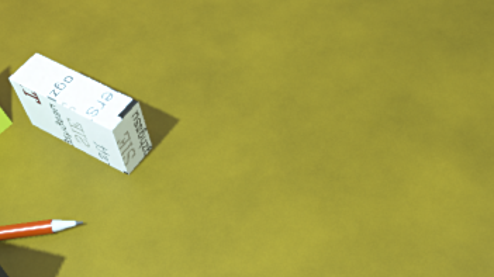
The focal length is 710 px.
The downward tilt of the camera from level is 52°.
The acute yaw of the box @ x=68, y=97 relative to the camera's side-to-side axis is 33°.
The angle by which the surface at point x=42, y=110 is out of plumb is 0°.
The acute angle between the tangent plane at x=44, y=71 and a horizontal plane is 0°.
